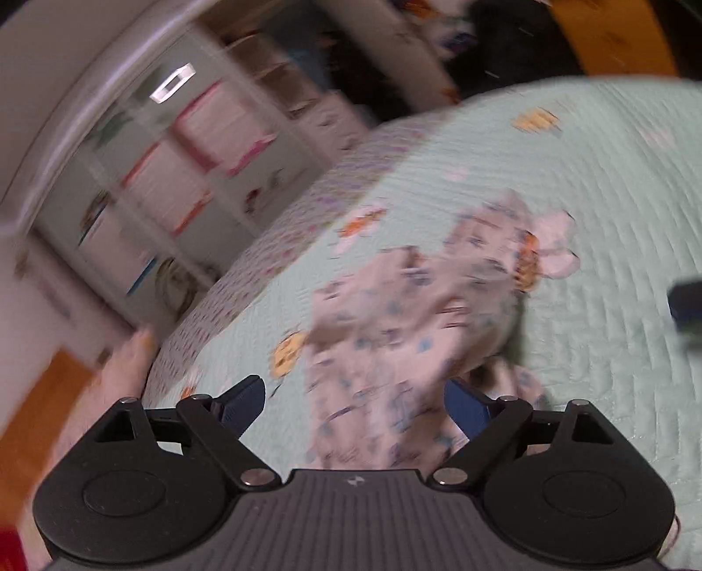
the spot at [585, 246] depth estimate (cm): 24.5
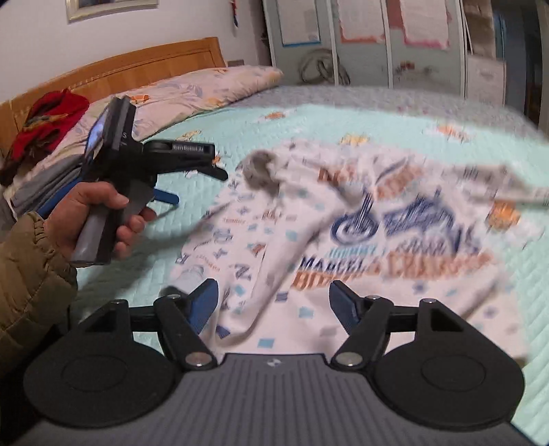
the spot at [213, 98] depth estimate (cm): 122.9
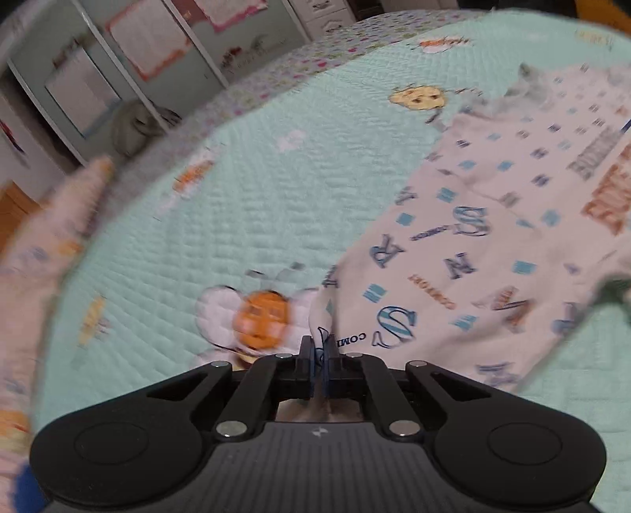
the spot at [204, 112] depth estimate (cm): 96.3
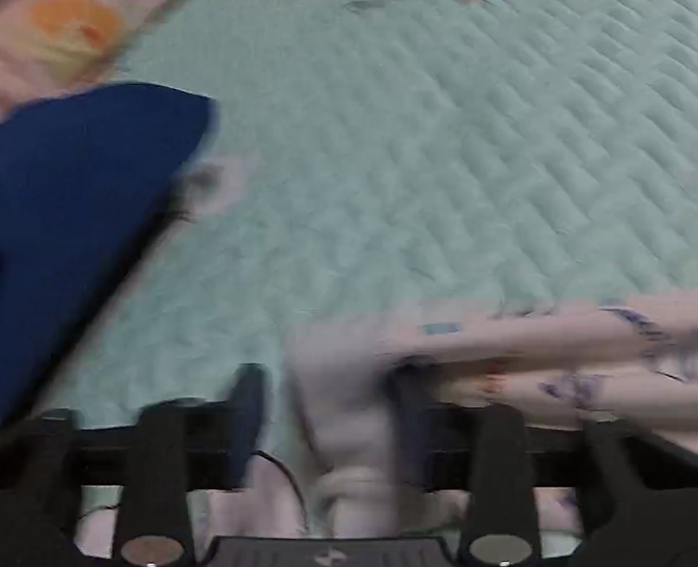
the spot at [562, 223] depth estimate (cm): 23.8
